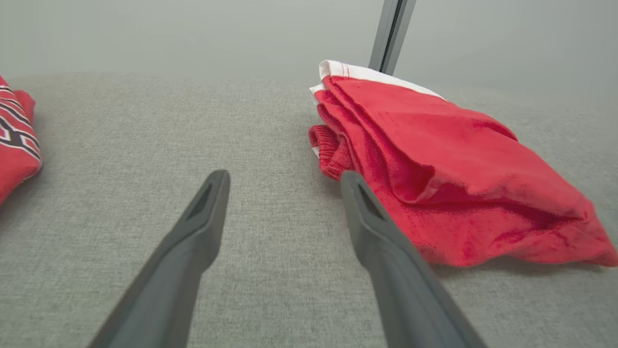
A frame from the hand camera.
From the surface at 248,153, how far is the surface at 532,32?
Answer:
29.6 in.
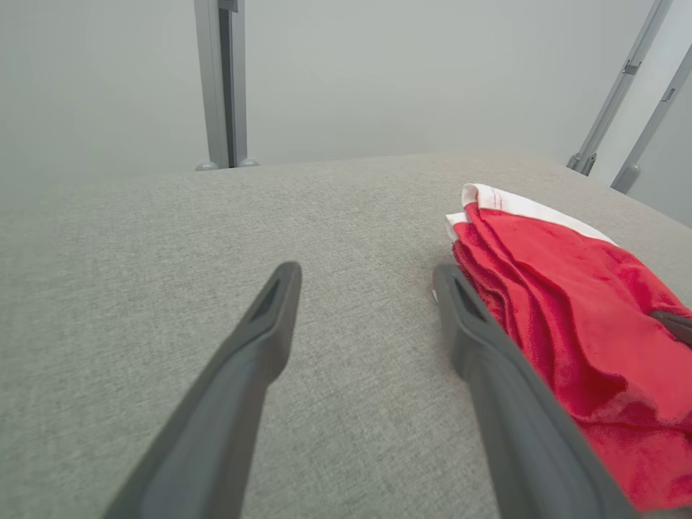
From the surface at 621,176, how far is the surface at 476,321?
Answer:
47.7 in.
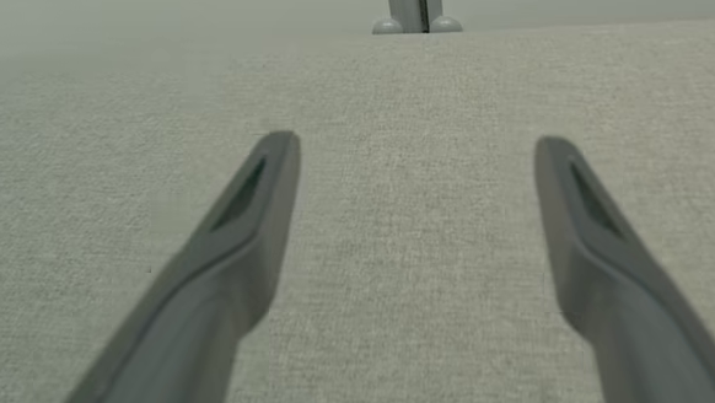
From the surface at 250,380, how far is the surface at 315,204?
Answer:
3.3 in.
